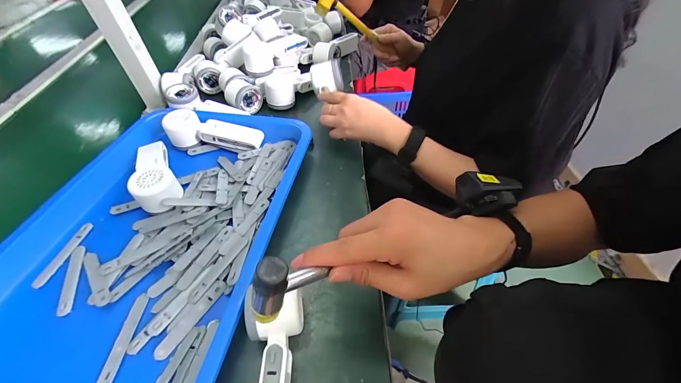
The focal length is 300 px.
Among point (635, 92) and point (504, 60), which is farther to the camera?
point (635, 92)

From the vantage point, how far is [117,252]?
397 millimetres

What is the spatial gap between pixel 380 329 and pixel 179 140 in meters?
0.449

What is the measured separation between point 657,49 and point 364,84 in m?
0.941

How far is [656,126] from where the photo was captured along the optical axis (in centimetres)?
64.0

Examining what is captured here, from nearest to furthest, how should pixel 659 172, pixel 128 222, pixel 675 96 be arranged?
1. pixel 659 172
2. pixel 128 222
3. pixel 675 96

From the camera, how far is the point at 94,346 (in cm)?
32.3

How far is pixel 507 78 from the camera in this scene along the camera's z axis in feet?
1.287

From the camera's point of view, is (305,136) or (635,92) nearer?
(305,136)

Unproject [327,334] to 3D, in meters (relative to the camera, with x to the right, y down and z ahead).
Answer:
(-0.014, 0.159, 0.331)

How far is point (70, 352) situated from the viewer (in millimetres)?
314

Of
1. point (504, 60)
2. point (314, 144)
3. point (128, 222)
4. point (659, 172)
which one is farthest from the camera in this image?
point (314, 144)

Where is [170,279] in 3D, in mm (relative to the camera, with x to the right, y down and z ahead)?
(-210, 109, 366)

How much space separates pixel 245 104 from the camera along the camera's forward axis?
59.7 cm

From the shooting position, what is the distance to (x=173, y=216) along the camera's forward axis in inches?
16.28

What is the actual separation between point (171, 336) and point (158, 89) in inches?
20.11

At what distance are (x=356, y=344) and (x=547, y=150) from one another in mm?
371

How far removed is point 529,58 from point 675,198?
21.1cm

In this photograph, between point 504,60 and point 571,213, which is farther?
point 504,60

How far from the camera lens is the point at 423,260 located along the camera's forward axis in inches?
8.97

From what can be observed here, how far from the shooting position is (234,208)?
0.429 m

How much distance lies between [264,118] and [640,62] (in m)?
0.716

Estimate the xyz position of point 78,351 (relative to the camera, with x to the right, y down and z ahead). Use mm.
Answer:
(-279, 171, 316)
